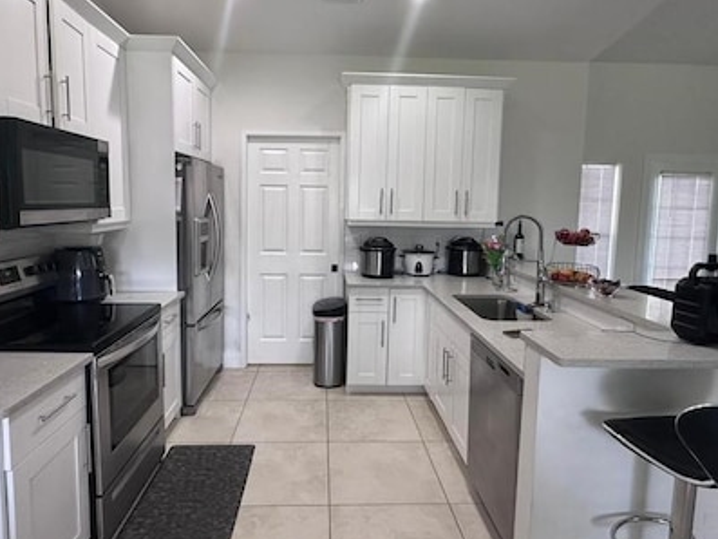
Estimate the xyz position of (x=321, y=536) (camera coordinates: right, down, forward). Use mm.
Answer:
(-181, 1229, 2264)

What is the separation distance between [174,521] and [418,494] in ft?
4.07

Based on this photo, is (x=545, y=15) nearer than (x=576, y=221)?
Yes

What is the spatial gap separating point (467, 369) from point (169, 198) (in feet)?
7.03

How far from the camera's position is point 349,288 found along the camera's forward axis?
3.73 m

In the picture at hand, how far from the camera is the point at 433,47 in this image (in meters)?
4.08

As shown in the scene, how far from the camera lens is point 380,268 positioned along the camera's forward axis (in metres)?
3.95

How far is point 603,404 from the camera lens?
1804 mm

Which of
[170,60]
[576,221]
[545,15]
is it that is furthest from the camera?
[576,221]

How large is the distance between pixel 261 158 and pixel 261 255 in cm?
89

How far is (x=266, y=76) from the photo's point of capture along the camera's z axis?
13.4 feet

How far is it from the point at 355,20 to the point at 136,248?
7.90 ft

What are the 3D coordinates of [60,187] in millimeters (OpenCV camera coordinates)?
(-1349, -376, 2081)

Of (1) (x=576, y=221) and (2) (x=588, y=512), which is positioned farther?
(1) (x=576, y=221)

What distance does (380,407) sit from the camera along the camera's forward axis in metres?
3.64

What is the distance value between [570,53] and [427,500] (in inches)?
151

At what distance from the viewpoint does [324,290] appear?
4401 mm

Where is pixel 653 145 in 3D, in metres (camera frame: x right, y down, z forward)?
(2.95, -1.26, 4.81)

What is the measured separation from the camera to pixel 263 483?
2.64 m

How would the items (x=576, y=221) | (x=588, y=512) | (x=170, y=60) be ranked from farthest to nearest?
(x=576, y=221)
(x=170, y=60)
(x=588, y=512)

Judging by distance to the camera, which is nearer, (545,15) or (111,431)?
(111,431)

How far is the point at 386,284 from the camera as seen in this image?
3741 mm

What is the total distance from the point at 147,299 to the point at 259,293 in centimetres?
153
